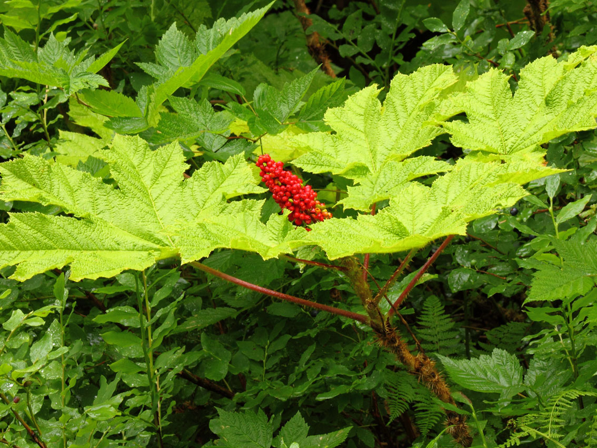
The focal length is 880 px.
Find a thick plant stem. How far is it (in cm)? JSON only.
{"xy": [401, 346], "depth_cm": 86.5}
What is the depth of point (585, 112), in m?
0.86
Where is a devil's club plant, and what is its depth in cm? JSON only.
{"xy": [347, 153], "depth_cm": 90.0}
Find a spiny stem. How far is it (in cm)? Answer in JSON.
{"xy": [280, 295], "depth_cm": 85.8}
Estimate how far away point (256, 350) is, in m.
1.03
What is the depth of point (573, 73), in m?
0.90
